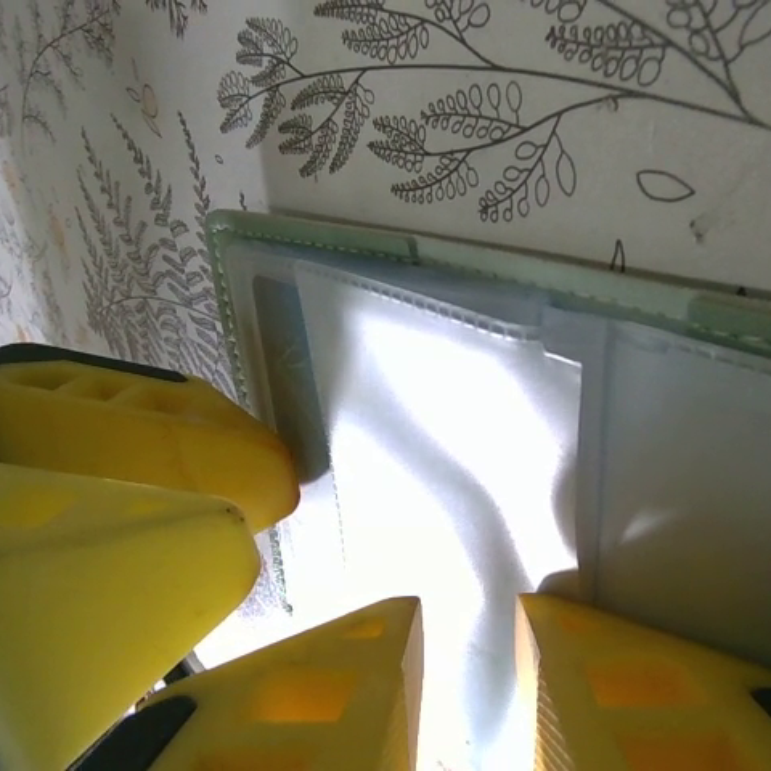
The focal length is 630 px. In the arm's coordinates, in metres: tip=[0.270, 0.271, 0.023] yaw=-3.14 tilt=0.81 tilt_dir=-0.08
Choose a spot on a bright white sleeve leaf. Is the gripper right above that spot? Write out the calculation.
Bright white sleeve leaf: pixel (444, 450)
Where the gripper would land: (516, 592)
Error right in the picture ≈ -0.015 m
Error up in the picture ≈ 0.021 m
Picture right, in the arm's axes = (cos(yaw), sin(yaw)) = (cos(-3.14), sin(-3.14)) = (-1.000, -0.002)
Picture up, in the arm's axes = (-sin(yaw), cos(yaw)) = (0.002, -1.000)
Move = error right * picture right + error up * picture up = -0.015 * (-1.000, -0.002) + 0.021 * (0.002, -1.000) = (0.015, -0.021) m
New position = tip + move = (0.270, 0.271) + (0.015, -0.021) = (0.285, 0.250) m
Length of the move = sqrt(0.015^2 + (-0.021)^2) = 0.026 m
Lined up (within 0.02 m)? 0.026 >= 0.02, so no
